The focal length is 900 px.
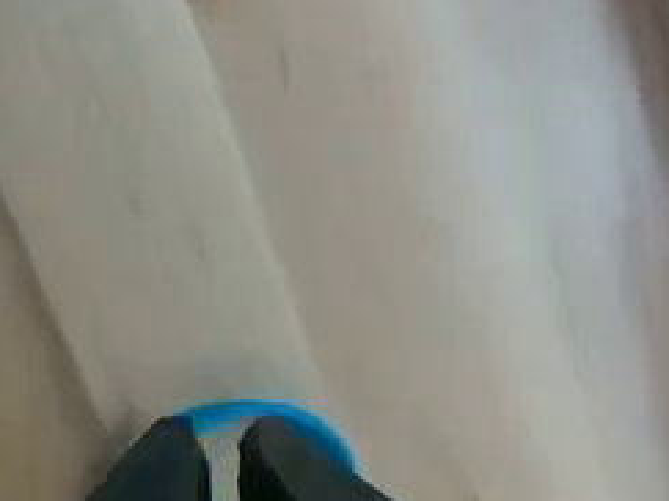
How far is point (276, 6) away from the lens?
14.9 centimetres

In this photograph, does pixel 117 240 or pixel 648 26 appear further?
pixel 648 26

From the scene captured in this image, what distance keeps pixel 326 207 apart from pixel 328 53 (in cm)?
2.5

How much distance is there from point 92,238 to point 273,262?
0.098ft

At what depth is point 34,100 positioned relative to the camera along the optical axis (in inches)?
5.16

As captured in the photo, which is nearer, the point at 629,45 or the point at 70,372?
the point at 70,372

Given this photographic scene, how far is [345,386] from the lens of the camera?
151mm

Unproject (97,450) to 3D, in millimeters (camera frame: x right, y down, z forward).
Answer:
(-36, 30, 132)

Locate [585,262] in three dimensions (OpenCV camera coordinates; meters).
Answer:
(0.043, 0.003, 0.173)

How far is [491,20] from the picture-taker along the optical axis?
0.167m

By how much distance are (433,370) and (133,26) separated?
7.6 cm

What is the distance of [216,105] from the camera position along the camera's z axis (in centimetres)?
14.4

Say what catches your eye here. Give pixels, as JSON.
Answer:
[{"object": "blue rubber band", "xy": [271, 417]}]

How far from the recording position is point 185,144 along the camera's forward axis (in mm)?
141

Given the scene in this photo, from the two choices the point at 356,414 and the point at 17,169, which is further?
the point at 356,414

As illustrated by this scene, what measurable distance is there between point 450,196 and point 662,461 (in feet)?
0.213

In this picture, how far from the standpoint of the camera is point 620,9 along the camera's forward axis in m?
0.179

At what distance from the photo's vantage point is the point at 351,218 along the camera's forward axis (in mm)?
153
